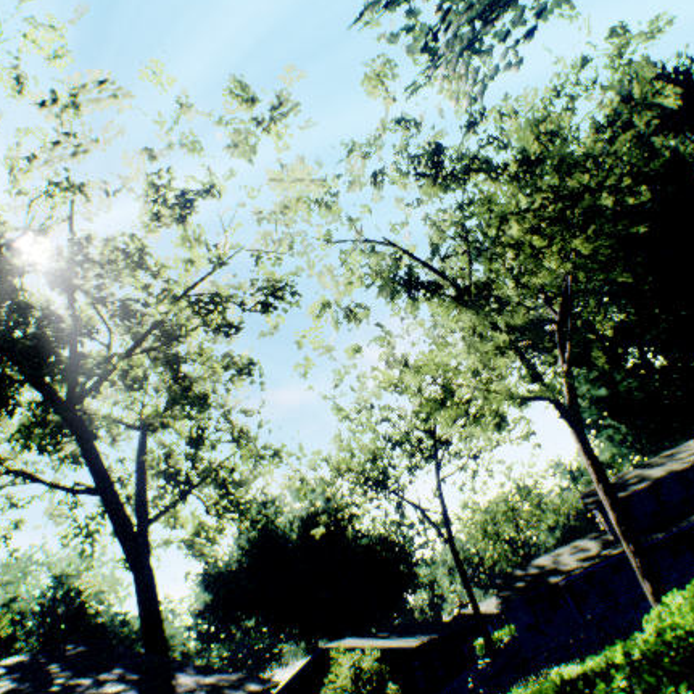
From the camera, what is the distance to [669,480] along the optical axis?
128ft

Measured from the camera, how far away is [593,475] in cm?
1936

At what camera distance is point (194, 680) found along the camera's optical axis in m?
7.83

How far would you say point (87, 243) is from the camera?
1418 centimetres

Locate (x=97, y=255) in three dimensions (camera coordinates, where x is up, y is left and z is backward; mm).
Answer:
(2483, 6511, -14314)

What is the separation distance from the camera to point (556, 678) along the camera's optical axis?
14.6m

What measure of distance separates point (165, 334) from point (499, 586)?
129ft

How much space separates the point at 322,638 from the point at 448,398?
198 feet

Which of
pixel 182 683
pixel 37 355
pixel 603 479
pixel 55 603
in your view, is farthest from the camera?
pixel 55 603

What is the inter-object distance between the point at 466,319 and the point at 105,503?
12.7 meters

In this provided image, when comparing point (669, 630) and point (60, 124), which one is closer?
point (669, 630)

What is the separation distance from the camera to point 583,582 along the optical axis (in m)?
39.4

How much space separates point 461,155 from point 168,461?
1553cm

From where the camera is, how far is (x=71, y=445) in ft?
82.8

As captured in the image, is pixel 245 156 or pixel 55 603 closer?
pixel 245 156

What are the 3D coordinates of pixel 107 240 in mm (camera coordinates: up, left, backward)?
(3126, 6828, -15560)

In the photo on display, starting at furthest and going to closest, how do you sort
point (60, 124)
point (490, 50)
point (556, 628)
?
point (556, 628) > point (60, 124) > point (490, 50)

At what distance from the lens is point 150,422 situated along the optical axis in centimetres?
2138

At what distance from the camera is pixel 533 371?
20321 millimetres

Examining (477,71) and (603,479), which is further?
(603,479)

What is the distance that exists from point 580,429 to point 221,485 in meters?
13.7

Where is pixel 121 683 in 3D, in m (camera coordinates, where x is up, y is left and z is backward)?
(-4.83, 3.19, -8.21)

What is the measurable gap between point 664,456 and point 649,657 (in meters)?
44.4
